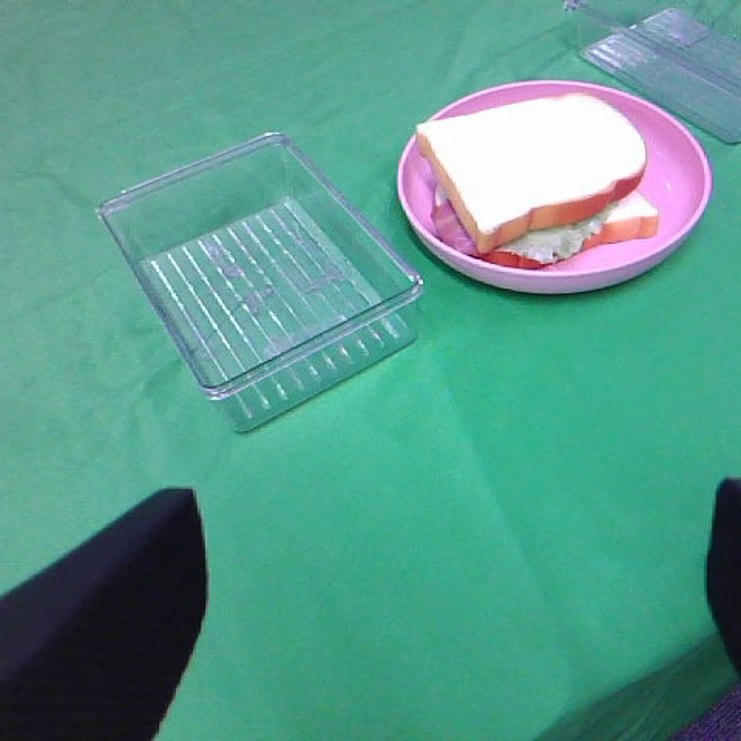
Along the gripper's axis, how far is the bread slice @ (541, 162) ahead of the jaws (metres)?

Something like 0.394 metres.

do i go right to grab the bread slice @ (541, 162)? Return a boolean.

True

